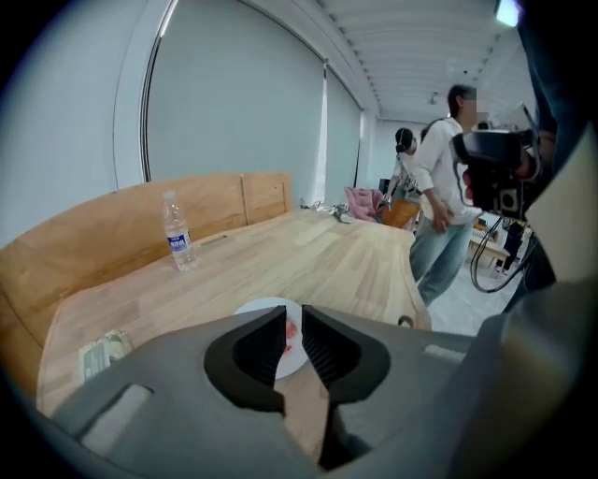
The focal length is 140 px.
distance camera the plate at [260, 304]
That's 0.267 m.
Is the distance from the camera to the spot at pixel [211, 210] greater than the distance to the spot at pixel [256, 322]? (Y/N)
Y
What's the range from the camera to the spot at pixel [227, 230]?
The spot at pixel [227, 230] sits about 0.657 m away.
